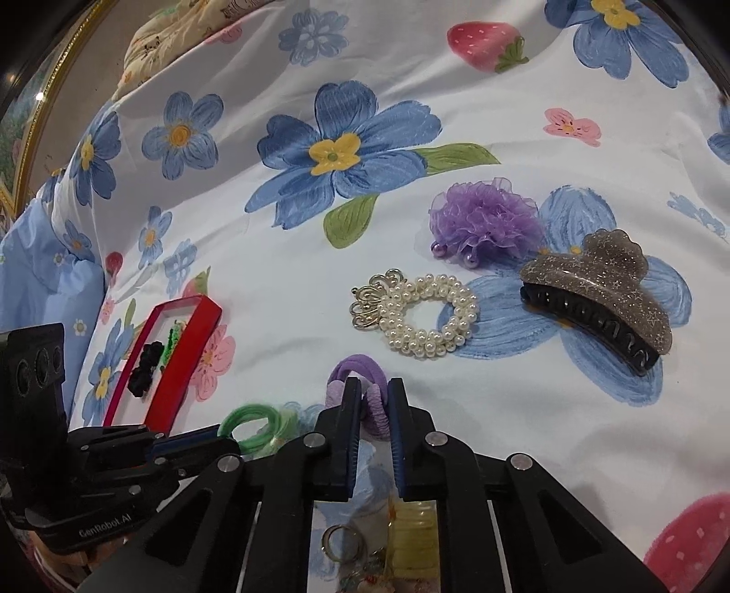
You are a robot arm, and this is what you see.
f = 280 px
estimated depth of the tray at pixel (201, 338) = 25 cm.
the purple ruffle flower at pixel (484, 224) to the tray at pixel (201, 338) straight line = 27 cm.
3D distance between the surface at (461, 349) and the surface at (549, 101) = 36 cm.
